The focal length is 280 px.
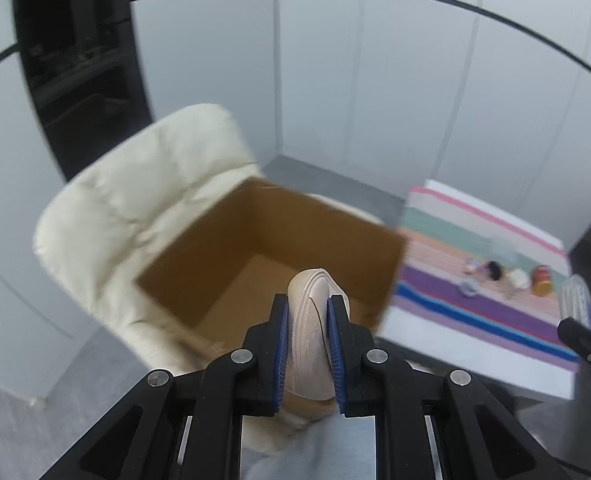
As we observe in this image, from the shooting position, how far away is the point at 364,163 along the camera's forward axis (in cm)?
135.4

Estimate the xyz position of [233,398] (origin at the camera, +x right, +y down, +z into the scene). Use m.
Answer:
(-0.017, 0.042, 0.063)

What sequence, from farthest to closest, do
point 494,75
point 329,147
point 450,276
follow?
1. point 329,147
2. point 494,75
3. point 450,276

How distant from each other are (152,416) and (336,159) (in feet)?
4.87

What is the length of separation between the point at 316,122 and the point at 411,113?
1.660 feet

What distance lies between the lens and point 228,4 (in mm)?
754

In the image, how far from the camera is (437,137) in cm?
103.6

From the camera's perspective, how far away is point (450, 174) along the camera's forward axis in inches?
43.88

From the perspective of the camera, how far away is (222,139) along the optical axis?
0.56 meters

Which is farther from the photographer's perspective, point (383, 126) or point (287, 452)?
point (383, 126)

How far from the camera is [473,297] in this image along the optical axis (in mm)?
496

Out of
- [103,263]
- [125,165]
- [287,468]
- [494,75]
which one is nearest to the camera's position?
[287,468]

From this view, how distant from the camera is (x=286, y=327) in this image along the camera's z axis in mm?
105

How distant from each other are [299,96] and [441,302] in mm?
1201

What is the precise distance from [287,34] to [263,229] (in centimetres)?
108.1

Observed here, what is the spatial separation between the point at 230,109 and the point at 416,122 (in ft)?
2.70

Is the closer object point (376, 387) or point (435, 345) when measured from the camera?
point (376, 387)

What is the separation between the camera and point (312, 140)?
1431 mm

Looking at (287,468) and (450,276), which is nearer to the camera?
(287,468)

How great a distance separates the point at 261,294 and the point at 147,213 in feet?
0.93

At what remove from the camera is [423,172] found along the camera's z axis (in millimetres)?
1193

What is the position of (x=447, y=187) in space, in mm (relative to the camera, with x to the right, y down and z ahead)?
(460, -159, 737)

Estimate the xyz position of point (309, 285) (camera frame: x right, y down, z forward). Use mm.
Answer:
(6, 20, 119)
